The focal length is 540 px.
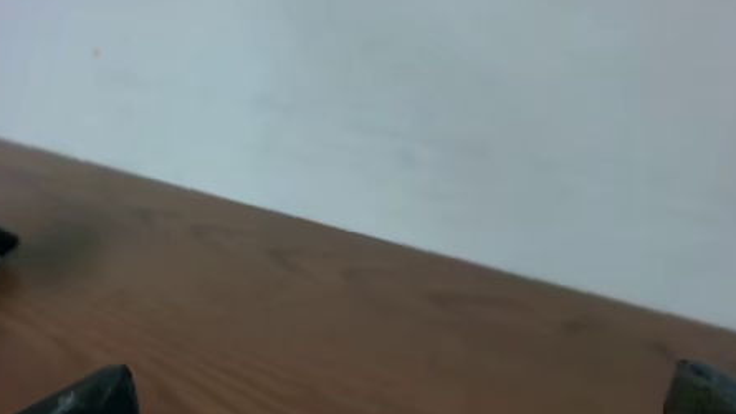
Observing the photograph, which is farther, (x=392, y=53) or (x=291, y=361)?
(x=392, y=53)

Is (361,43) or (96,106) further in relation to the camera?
(96,106)

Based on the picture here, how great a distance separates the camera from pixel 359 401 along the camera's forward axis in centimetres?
41.3

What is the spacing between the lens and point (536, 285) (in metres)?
0.607

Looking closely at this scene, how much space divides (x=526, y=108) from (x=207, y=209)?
0.428 metres

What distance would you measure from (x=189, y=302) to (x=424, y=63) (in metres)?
0.344

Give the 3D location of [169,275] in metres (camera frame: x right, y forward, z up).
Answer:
(-0.202, 0.559, -0.070)

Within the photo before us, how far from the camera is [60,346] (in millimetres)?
443

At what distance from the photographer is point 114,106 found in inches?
30.67

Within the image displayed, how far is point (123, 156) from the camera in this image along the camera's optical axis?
804mm

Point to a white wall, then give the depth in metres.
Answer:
(452, 131), 0.596 metres

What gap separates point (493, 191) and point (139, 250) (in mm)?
397

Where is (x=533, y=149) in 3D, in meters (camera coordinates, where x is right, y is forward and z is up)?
(0.178, 0.567, 0.061)

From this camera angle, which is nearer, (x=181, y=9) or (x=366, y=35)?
(x=366, y=35)

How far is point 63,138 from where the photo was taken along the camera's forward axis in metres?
0.840

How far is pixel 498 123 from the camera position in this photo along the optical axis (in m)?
0.574

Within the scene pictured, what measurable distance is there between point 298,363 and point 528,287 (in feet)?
0.943

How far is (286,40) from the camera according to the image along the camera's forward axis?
0.641 meters
